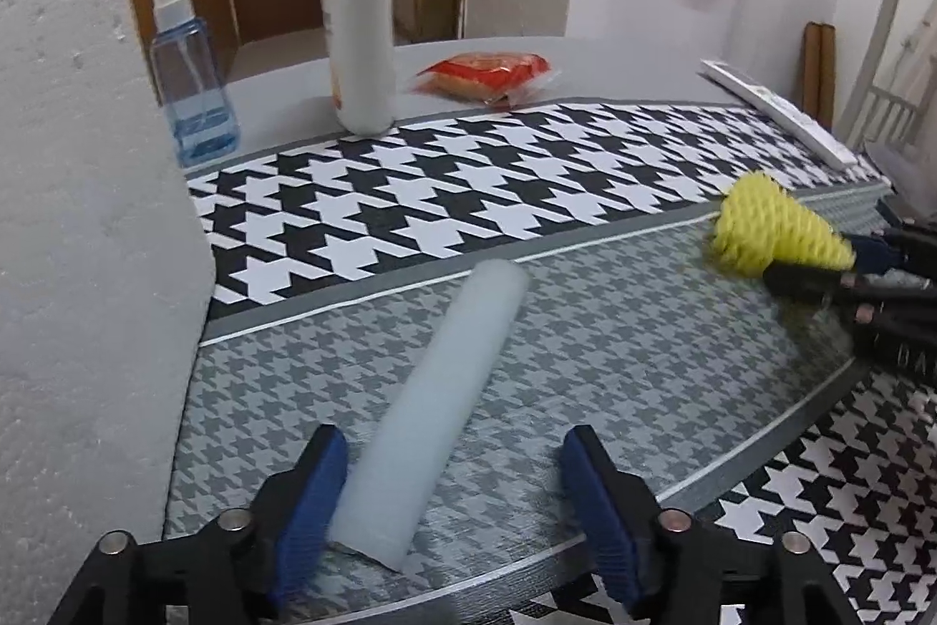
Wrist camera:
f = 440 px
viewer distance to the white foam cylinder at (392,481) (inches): 4.4
